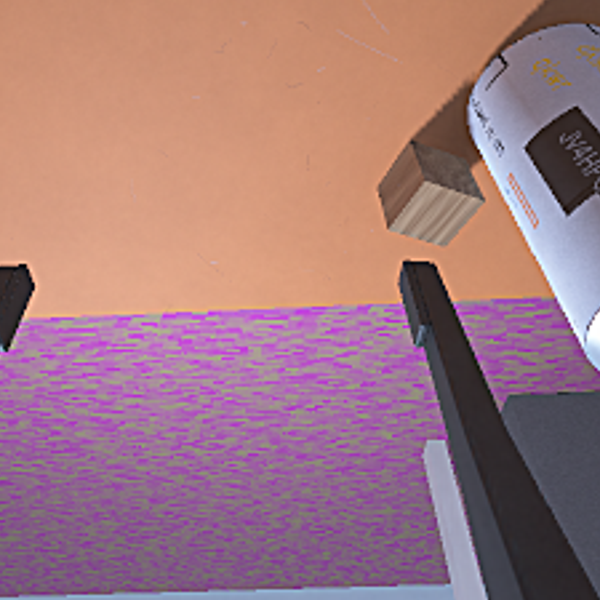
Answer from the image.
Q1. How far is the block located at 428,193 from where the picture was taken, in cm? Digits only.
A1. 22.6

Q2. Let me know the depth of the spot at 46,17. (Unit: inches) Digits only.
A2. 7.3

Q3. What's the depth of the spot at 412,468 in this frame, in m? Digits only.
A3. 2.610

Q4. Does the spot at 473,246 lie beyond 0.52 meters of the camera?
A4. No

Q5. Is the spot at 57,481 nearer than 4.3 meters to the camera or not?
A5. Yes

